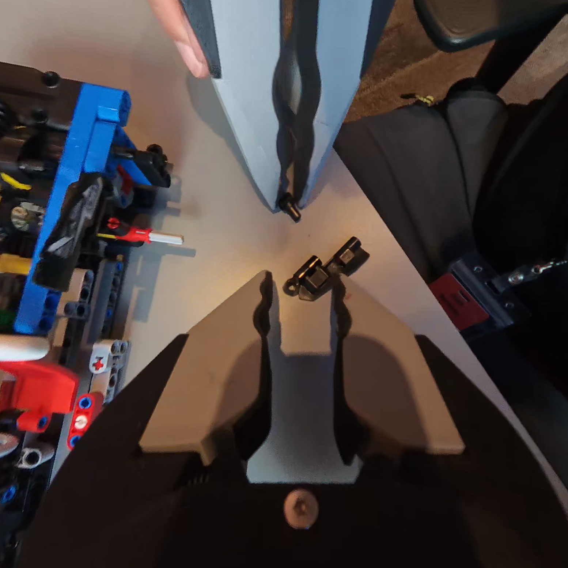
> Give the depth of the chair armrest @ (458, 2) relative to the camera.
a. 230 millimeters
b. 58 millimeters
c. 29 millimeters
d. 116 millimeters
a
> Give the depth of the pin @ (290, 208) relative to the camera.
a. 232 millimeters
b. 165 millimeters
b
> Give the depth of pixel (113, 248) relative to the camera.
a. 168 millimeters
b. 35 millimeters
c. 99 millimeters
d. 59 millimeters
a
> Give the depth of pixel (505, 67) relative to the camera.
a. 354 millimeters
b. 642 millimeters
a
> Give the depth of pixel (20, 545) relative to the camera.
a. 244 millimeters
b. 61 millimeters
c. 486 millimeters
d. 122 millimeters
d
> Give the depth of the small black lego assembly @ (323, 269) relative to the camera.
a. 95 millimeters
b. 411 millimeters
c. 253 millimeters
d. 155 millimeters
d
